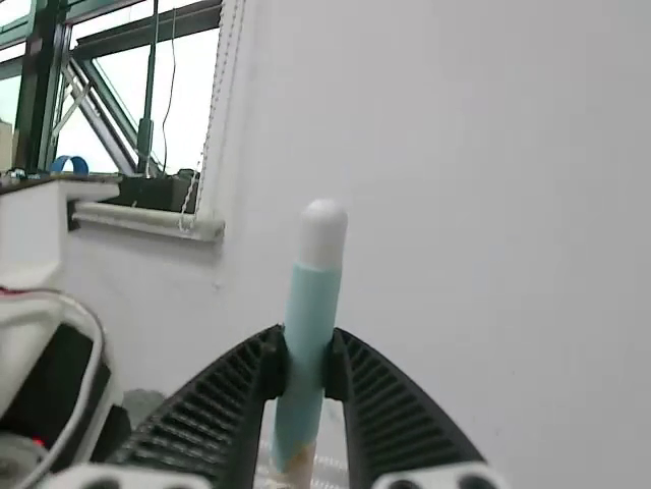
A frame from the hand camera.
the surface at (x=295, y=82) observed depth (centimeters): 54.3
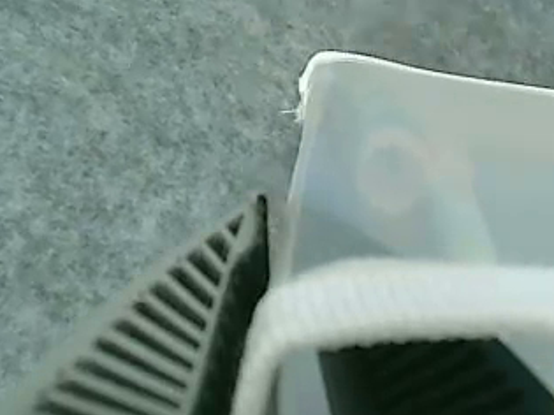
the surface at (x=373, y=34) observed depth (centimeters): 27.8
